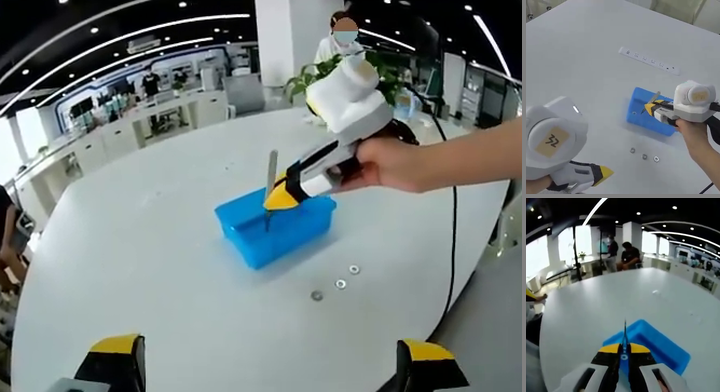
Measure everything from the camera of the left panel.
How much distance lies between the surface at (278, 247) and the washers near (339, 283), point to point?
The distance separating the surface at (278, 247) and the washers near (339, 283) is roughly 4.0 inches.
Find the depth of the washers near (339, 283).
The image puts the washers near (339, 283) at a depth of 11.2 inches.
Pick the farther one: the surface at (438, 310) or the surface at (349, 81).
Between the surface at (349, 81) and the surface at (438, 310), the one that lies farther from the camera is the surface at (438, 310).
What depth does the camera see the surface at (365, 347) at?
Relative to the camera, the surface at (365, 347) sits at a depth of 7.9 inches.
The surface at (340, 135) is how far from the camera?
The image puts the surface at (340, 135) at a depth of 7.9 inches.
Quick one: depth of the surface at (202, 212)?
From where the picture was taken, the surface at (202, 212) is about 18.2 inches away.
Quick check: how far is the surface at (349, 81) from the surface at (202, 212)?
distance from the surface at (349, 81) to the surface at (202, 212) is roughly 14.9 inches
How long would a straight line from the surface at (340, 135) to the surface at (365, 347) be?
The straight-line distance between the surface at (340, 135) and the surface at (365, 347) is 9.3 inches.
